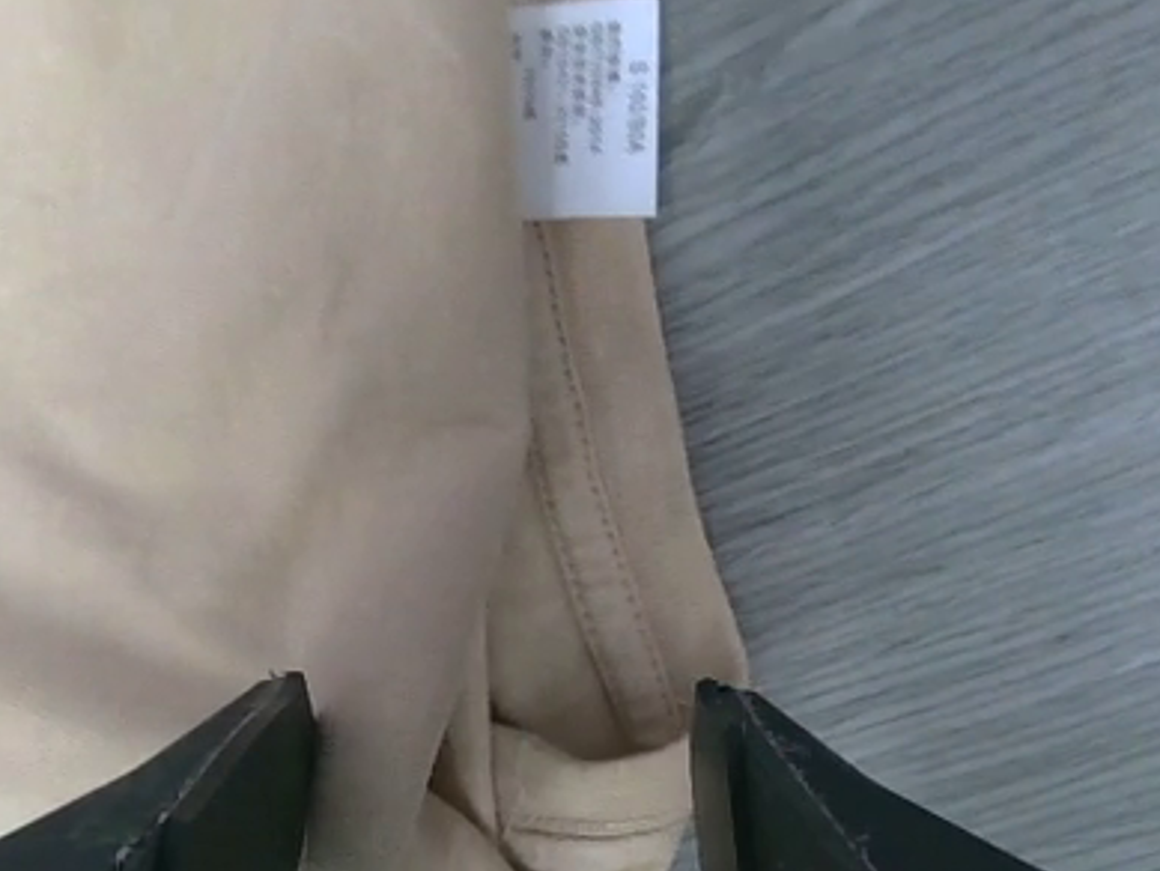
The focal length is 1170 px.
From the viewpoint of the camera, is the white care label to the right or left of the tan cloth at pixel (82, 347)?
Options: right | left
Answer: right
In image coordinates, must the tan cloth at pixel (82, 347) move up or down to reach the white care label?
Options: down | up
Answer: up
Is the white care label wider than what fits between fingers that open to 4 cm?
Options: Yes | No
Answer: No
